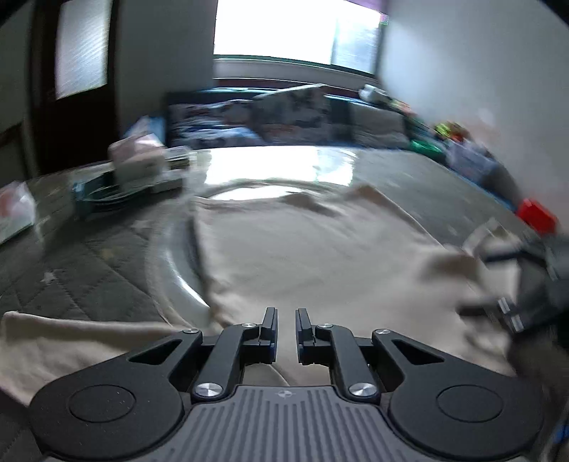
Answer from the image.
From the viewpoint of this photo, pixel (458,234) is 0.33 m away.
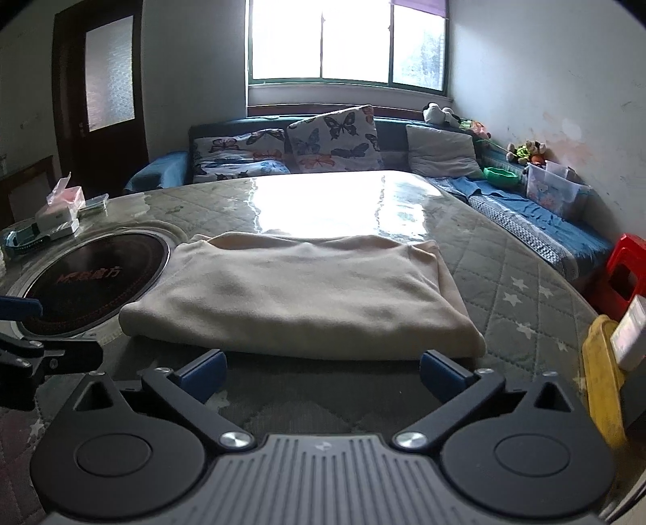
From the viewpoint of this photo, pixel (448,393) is 0.10 m away.
